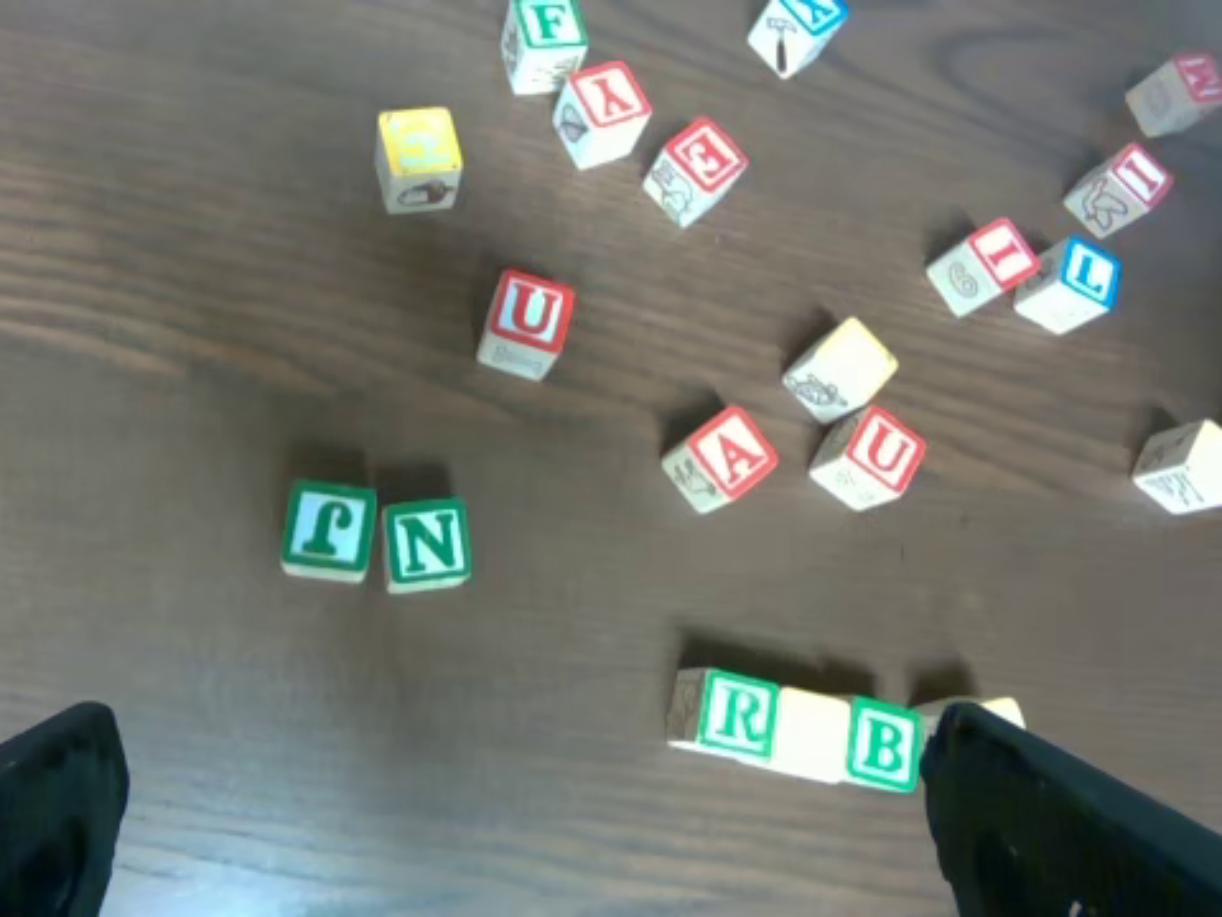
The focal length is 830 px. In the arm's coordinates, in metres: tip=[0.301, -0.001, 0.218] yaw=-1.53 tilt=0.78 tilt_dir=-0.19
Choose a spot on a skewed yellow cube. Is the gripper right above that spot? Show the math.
Skewed yellow cube: at (418, 149)
Going straight down, the gripper lands at: (379, 723)
Offset right in the picture ~ 0.000 m
Offset up in the picture ~ 0.224 m
Picture right, in the arm's axes = (cos(yaw), sin(yaw)) = (cos(-1.53), sin(-1.53)) = (0.041, -0.999)
Picture up, in the arm's axes = (-sin(yaw), cos(yaw)) = (0.999, 0.041)
Move = offset right * picture right + offset up * picture up = 0.000 * (0.041, -0.999) + 0.224 * (0.999, 0.041) = (0.224, 0.009) m
Goal = tip + move = (0.301, -0.001) + (0.224, 0.009) = (0.525, 0.008) m
Distance to move = sqrt(0.224**2 + 0.009**2) = 0.224 m
Lined up (within 0.02 m)? 0.224 >= 0.02, so no
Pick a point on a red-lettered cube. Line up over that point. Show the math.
Red-lettered cube: at (724, 457)
Going straight down, the gripper lands at: (379, 723)
Offset right in the picture ~ 0.128 m
Offset up in the picture ~ 0.103 m
Picture right, in the arm's axes = (cos(yaw), sin(yaw)) = (cos(-1.53), sin(-1.53)) = (0.041, -0.999)
Picture up, in the arm's axes = (-sin(yaw), cos(yaw)) = (0.999, 0.041)
Move = offset right * picture right + offset up * picture up = 0.128 * (0.041, -0.999) + 0.103 * (0.999, 0.041) = (0.108, -0.124) m
Goal = tip + move = (0.301, -0.001) + (0.108, -0.124) = (0.409, -0.125) m
Distance to move = sqrt(0.108**2 + (-0.124)**2) = 0.164 m
Lined up already (within 0.02 m)? 0.164 >= 0.02, so no
